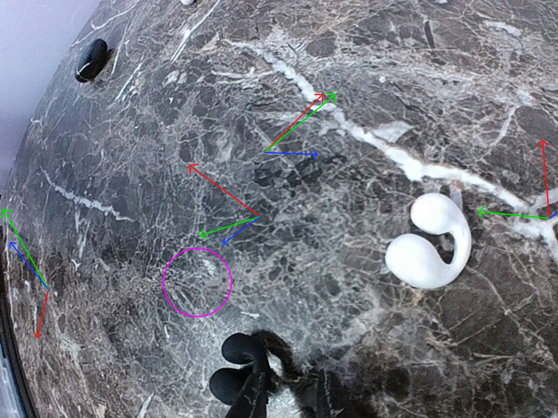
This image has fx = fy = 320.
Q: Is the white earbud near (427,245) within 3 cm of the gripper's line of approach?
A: No
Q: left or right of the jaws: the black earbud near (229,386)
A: Left
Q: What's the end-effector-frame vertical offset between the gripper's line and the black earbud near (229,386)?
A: Down 0.9 cm
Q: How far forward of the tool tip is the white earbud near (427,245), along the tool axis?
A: Around 0.9 cm
